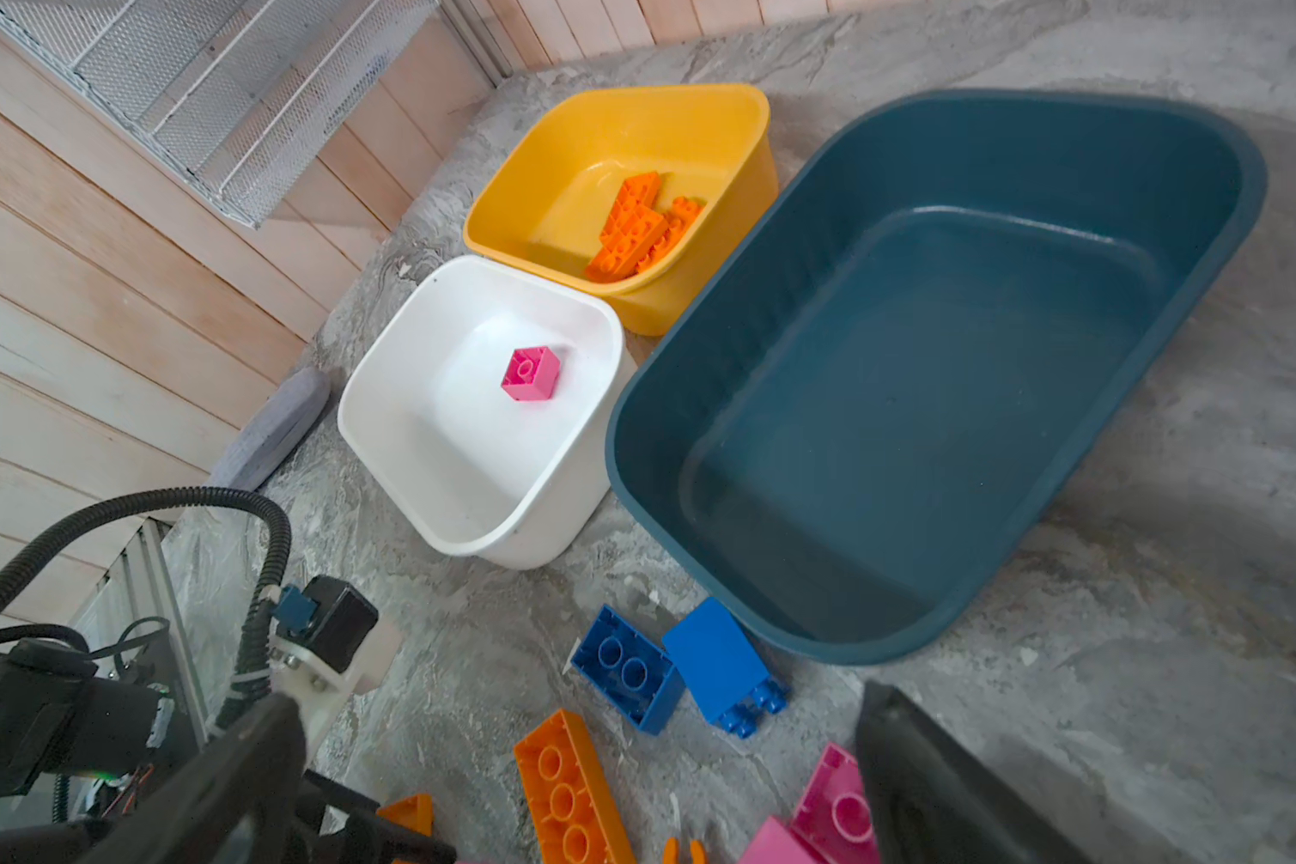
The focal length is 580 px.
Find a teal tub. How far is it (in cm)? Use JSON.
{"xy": [947, 355], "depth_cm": 27.6}
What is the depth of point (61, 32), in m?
0.546
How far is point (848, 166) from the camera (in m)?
0.307
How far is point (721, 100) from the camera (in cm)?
38.7
